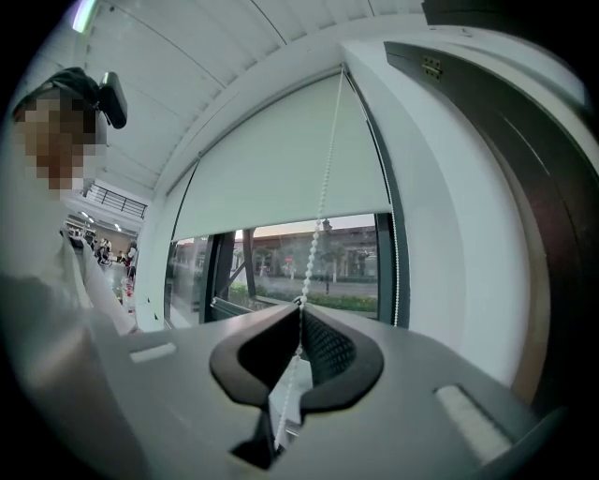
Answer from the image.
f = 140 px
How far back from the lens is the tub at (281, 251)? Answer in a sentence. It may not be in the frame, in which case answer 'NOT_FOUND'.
NOT_FOUND
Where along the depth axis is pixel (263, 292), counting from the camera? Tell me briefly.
583 millimeters.
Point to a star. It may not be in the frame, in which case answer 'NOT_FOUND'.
NOT_FOUND
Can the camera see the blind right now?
yes
